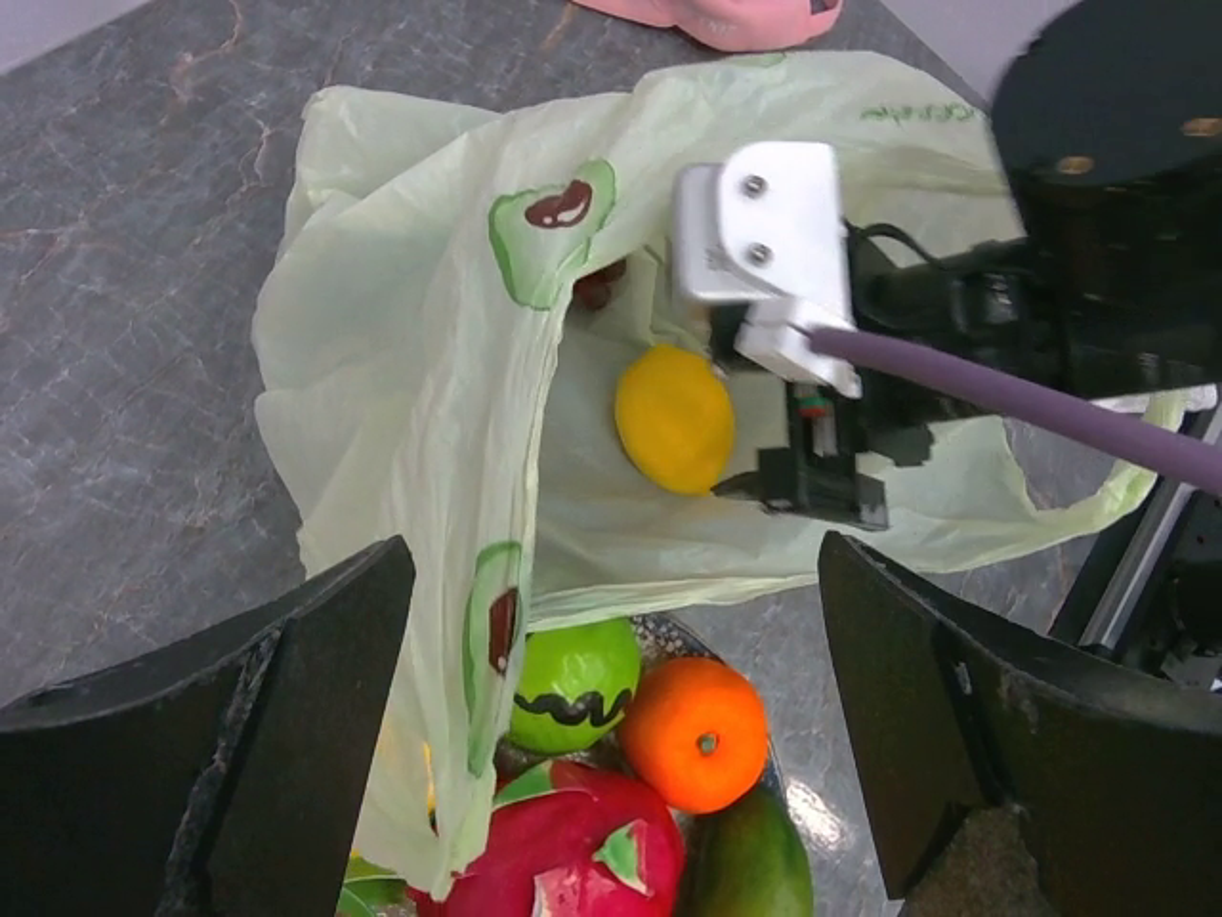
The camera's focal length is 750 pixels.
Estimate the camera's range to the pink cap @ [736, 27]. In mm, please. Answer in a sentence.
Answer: The pink cap @ [736, 27] is at a depth of 542 mm.
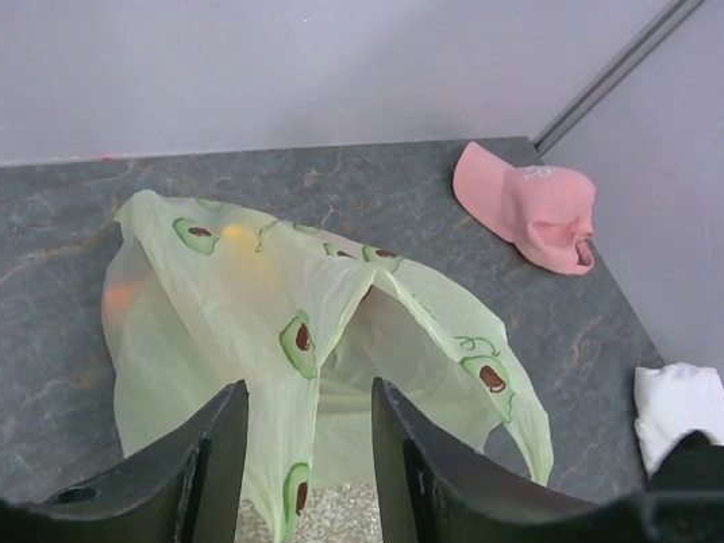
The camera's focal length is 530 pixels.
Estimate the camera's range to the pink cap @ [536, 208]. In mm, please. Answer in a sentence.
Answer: The pink cap @ [536, 208] is at a depth of 776 mm.
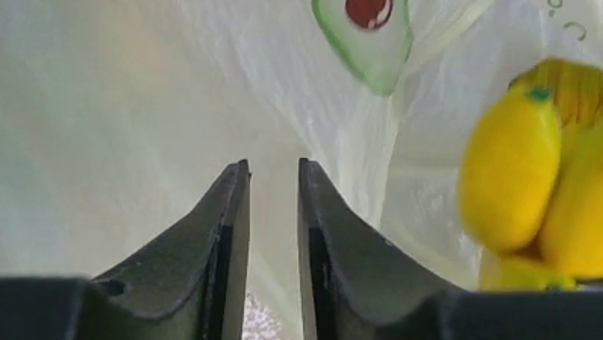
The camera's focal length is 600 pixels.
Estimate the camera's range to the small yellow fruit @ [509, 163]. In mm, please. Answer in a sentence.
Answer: The small yellow fruit @ [509, 163] is at a depth of 205 mm.
